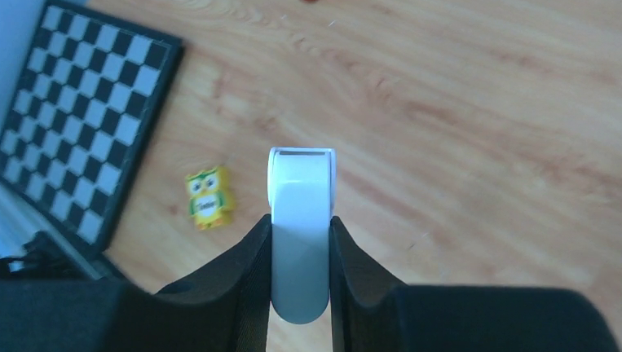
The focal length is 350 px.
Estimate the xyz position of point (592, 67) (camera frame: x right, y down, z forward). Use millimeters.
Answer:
(243, -94, 296)

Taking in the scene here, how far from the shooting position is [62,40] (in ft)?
1.81

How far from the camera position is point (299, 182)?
5.14 inches

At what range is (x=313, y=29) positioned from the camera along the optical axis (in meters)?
0.41

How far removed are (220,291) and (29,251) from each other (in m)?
0.62

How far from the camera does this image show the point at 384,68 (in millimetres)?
368

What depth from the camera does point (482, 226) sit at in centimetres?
31.7

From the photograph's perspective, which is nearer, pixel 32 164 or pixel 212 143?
pixel 212 143

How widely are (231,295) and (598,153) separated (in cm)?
34.1

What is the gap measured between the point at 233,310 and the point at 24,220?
26.36 inches

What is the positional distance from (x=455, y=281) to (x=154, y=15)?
1.717 ft

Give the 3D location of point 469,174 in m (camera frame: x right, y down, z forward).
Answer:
(0.148, -0.001, 0.325)

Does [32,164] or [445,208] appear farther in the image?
[32,164]

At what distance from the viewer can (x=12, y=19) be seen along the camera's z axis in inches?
22.02

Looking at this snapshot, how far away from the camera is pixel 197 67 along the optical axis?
0.47 metres

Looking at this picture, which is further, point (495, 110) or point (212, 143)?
point (212, 143)

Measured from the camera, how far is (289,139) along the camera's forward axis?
15.84 inches

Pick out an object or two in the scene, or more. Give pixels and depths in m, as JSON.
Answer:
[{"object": "stapler", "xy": [301, 187], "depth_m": 0.130}]
